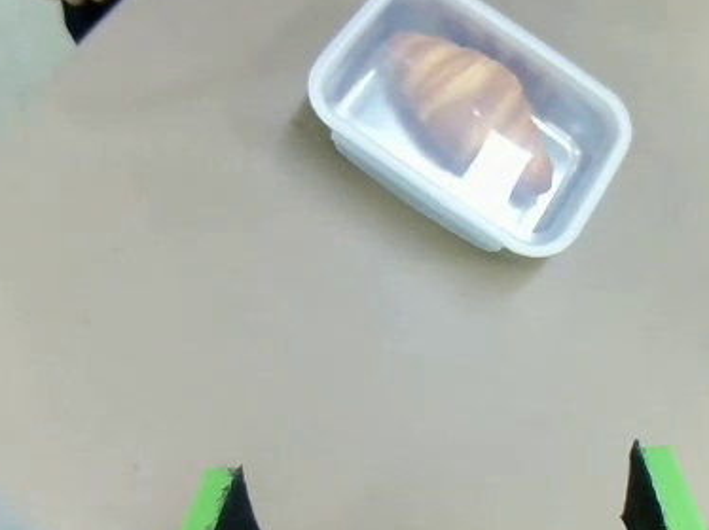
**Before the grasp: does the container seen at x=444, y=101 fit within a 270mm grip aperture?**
yes

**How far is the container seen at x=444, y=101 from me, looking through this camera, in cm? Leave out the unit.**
43.8

